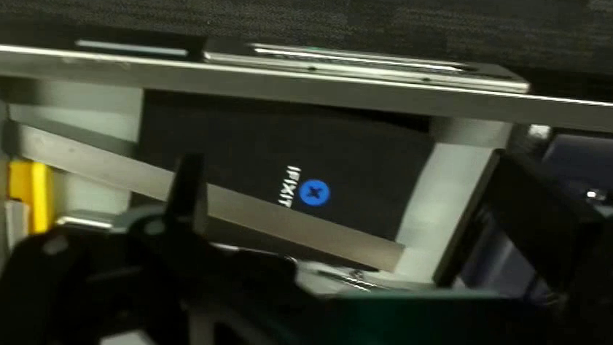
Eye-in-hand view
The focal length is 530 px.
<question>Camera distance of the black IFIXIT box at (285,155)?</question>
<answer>15.3 inches</answer>
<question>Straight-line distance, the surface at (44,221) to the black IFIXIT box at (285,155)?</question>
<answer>7.8 inches</answer>
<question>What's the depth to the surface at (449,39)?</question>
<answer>46.8 inches</answer>
